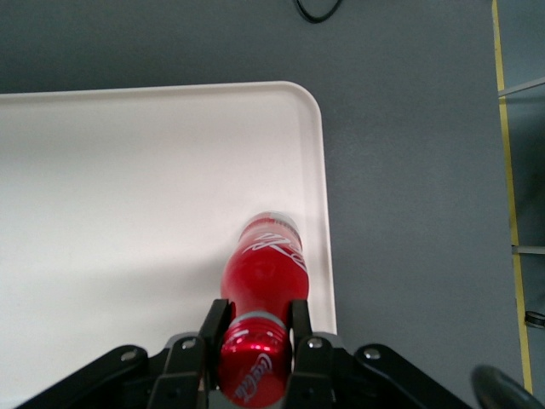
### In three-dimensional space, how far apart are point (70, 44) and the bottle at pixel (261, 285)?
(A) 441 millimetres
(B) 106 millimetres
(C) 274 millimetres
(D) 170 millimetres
(C) 274 millimetres

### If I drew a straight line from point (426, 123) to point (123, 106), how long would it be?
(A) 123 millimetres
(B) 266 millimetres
(B) 266 millimetres

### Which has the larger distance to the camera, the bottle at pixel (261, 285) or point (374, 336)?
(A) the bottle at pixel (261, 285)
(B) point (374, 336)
(B) point (374, 336)

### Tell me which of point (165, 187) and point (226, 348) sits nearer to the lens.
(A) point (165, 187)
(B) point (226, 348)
(B) point (226, 348)

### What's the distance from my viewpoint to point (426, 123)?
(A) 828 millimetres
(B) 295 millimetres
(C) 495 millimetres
(B) 295 millimetres

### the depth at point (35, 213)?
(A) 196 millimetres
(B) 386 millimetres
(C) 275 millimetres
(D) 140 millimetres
(C) 275 millimetres

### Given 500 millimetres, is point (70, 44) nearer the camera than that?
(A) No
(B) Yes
(B) Yes

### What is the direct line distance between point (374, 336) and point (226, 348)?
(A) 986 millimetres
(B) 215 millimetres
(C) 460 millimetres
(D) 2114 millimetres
(B) 215 millimetres

